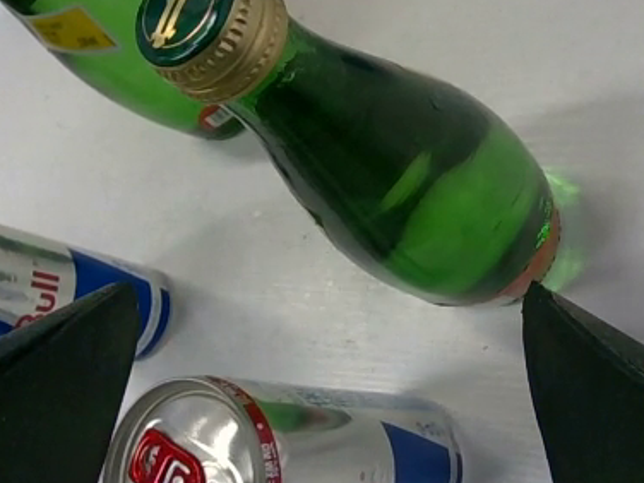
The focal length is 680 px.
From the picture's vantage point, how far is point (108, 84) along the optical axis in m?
0.313

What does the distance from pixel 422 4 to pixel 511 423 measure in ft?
0.657

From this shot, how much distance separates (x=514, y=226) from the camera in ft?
0.673

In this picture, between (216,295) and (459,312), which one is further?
(216,295)

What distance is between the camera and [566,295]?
25.7 cm

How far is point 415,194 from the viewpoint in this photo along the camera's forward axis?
0.566ft

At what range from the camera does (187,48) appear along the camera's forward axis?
0.123 meters

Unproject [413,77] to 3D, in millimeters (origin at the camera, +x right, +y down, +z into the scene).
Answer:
(24, -43, 173)

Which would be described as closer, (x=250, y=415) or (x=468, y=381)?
(x=250, y=415)

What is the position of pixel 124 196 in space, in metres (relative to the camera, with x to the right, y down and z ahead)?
(-0.118, -0.027, 0.406)

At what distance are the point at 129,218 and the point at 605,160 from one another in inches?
10.41

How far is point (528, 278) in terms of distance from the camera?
9.20 inches

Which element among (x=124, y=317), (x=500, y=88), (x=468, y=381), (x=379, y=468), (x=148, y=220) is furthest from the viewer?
(x=148, y=220)

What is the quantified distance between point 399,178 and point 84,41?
0.599 ft

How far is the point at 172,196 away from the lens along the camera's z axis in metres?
0.385

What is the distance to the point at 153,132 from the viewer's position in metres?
0.406

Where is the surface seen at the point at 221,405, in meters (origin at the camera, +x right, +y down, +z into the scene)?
(-0.025, 0.040, 0.169)

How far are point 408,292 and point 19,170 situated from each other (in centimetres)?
35.1

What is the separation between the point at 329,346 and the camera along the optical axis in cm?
30.7

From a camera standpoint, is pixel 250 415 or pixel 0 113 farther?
pixel 0 113

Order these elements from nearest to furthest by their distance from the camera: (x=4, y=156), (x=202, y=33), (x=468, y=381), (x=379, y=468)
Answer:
(x=202, y=33)
(x=379, y=468)
(x=468, y=381)
(x=4, y=156)

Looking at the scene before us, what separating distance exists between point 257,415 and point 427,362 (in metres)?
0.129

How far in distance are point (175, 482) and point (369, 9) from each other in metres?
0.257
